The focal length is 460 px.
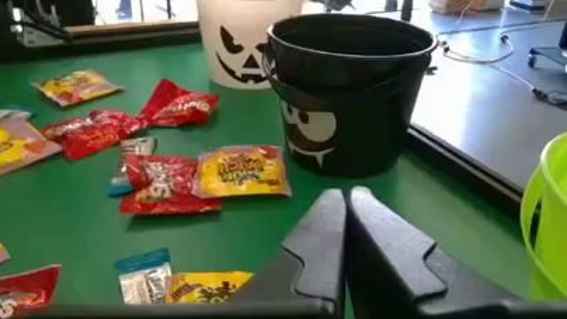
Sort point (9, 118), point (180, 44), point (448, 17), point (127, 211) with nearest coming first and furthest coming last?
point (127, 211), point (9, 118), point (180, 44), point (448, 17)

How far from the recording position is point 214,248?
1.062ft

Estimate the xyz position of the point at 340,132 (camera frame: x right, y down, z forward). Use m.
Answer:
(0.047, -0.022, 0.371)

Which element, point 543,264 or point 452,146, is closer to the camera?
point 543,264

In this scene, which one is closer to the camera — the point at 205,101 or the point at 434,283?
the point at 434,283

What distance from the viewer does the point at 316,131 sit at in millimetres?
378

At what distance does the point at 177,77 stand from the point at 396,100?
1.131 ft

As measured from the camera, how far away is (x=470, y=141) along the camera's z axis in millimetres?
2351

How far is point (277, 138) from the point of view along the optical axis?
46.7cm

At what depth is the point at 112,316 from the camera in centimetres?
3.6

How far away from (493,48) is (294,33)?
12.604ft

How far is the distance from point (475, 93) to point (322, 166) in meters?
2.85

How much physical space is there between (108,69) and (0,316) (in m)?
0.45

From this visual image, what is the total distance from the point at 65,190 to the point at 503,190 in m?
0.36

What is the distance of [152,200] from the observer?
356 mm

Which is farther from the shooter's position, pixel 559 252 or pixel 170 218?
pixel 170 218

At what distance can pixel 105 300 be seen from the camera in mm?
283

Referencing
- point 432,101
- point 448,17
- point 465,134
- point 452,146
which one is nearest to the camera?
point 452,146

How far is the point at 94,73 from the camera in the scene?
0.60 m

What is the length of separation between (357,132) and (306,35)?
12.8 centimetres

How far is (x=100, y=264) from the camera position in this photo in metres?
0.31

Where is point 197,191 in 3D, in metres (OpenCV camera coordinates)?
(-0.067, 0.025, 0.368)

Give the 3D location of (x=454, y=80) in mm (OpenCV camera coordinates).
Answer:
(1205, -554, 3142)
